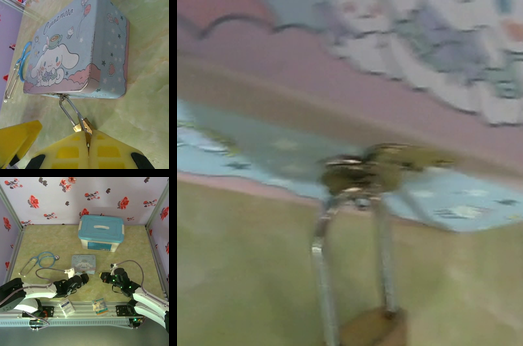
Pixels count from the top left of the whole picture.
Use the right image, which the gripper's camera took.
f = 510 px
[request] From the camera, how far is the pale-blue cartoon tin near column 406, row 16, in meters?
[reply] roughly 0.109m
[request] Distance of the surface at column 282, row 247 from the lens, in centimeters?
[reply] roughly 16.3cm
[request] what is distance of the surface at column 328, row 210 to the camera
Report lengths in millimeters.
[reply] roughly 137mm
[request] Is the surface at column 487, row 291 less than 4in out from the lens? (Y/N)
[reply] N
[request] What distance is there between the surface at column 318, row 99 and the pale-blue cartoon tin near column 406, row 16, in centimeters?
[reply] roughly 3.2cm
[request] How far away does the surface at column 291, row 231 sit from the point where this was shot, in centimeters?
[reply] roughly 16.6cm
